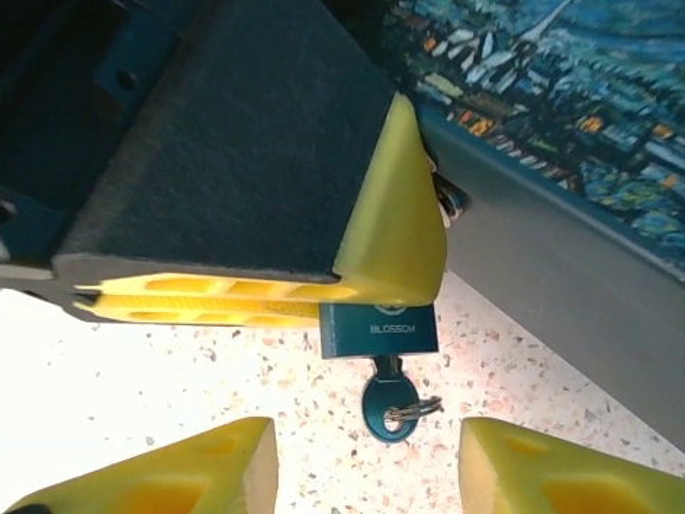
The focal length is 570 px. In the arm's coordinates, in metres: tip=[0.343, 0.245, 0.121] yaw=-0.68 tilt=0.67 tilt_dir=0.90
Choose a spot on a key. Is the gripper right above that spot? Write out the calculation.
Key: at (386, 405)
Where the gripper would land: (368, 429)
Gap right in the image ~ 0.004 m
Gap up in the image ~ 0.005 m
Image right, in the arm's axes = (cos(yaw), sin(yaw)) = (cos(-0.68), sin(-0.68)) = (0.778, -0.629)
Image up, in the arm's axes = (-sin(yaw), cos(yaw)) = (0.629, 0.778)
Move = gap right * image right + gap up * image up = 0.004 * (0.778, -0.629) + 0.005 * (0.629, 0.778) = (0.006, 0.001) m
Goal = tip + move = (0.343, 0.245) + (0.006, 0.001) = (0.349, 0.246) m
Distance to move = sqrt(0.006**2 + 0.001**2) = 0.006 m
Lined up (within 0.02 m)? 0.006 < 0.02, so yes
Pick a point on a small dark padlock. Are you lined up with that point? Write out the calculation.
Small dark padlock: at (380, 331)
Where the gripper would land: (368, 429)
Gap right in the image ~ 0.003 m
Gap up in the image ~ 0.019 m
Image right, in the arm's axes = (cos(yaw), sin(yaw)) = (cos(-0.68), sin(-0.68)) = (0.778, -0.629)
Image up, in the arm's axes = (-sin(yaw), cos(yaw)) = (0.629, 0.778)
Move = gap right * image right + gap up * image up = 0.003 * (0.778, -0.629) + 0.019 * (0.629, 0.778) = (0.014, 0.013) m
Goal = tip + move = (0.343, 0.245) + (0.014, 0.013) = (0.357, 0.258) m
Distance to move = sqrt(0.014**2 + 0.013**2) = 0.019 m
Lined up (within 0.02 m)? 0.019 < 0.02, so yes
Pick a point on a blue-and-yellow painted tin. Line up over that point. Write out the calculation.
Blue-and-yellow painted tin: at (647, 98)
Where the gripper would land: (368, 429)
Gap right in the image ~ 0.047 m
Gap up in the image ~ 0.055 m
Image right, in the arm's axes = (cos(yaw), sin(yaw)) = (cos(-0.68), sin(-0.68)) = (0.778, -0.629)
Image up, in the arm's axes = (-sin(yaw), cos(yaw)) = (0.629, 0.778)
Move = gap right * image right + gap up * image up = 0.047 * (0.778, -0.629) + 0.055 * (0.629, 0.778) = (0.071, 0.013) m
Goal = tip + move = (0.343, 0.245) + (0.071, 0.013) = (0.414, 0.258) m
Distance to move = sqrt(0.071**2 + 0.013**2) = 0.072 m
Already lined up (within 0.02 m)? 0.072 >= 0.02, so no
